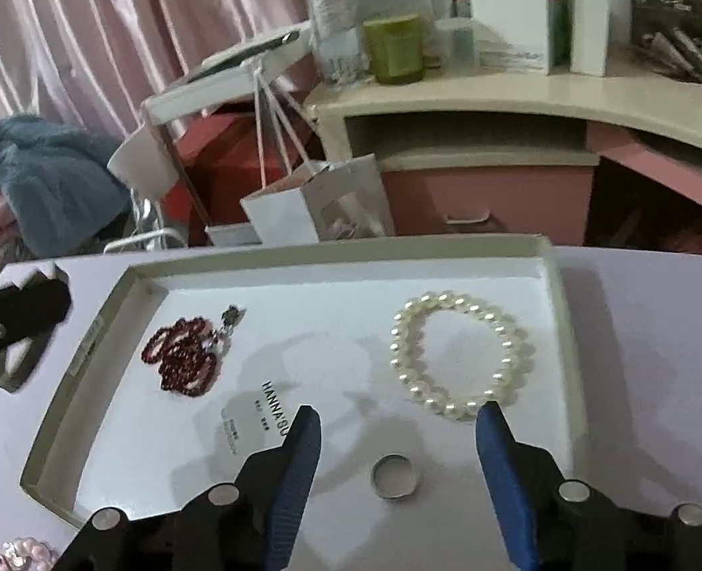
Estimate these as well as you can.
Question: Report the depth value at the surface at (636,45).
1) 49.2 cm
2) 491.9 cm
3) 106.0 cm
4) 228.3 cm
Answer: 1)

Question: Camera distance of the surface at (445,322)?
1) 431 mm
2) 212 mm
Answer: 2)

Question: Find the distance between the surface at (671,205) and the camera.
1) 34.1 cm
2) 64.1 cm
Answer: 2)

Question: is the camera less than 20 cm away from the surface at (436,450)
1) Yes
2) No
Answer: 1)

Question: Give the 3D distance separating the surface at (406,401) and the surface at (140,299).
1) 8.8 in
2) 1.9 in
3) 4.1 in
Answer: 1)

